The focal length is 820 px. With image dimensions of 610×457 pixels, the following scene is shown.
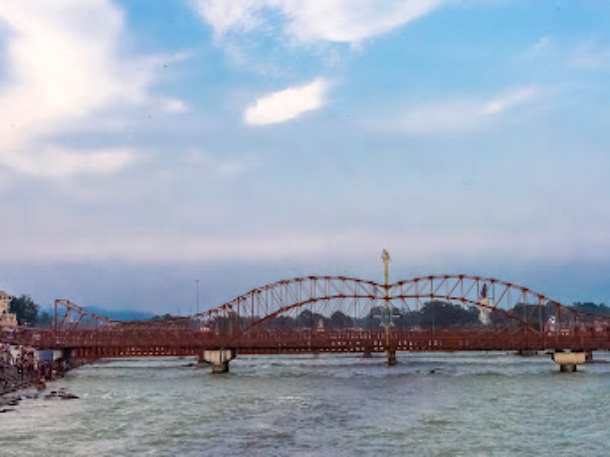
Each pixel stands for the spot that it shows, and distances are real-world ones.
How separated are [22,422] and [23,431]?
4.67m

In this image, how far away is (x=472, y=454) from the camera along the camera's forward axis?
3804 centimetres

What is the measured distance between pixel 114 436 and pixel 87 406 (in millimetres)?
19110

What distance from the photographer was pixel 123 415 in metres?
56.7

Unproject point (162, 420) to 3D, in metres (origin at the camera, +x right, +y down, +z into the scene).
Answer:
(-9.26, 12.51, 53.60)

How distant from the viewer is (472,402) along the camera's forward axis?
6670 cm

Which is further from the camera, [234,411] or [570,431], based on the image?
[234,411]

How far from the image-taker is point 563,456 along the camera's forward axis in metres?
37.5

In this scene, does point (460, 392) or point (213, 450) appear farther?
point (460, 392)

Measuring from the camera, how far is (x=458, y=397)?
72.1 m

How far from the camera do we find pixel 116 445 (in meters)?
41.5

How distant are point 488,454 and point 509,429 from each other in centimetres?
1041

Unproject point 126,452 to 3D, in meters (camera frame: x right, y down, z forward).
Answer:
(-8.43, 10.62, 39.08)

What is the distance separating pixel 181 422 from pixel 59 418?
7.90m

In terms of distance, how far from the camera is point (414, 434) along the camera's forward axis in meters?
45.4

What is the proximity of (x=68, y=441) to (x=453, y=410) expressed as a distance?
29.4 m

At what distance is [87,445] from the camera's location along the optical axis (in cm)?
4109

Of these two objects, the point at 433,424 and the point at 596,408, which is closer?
the point at 433,424

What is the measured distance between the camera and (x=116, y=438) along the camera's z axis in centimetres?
4425

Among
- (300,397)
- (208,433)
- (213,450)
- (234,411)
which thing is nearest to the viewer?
(213,450)

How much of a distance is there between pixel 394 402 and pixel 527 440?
77.4 feet

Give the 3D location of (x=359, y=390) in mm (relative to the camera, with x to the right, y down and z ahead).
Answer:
(5211, 15664, 79485)

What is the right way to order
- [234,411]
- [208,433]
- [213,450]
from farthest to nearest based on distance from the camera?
1. [234,411]
2. [208,433]
3. [213,450]
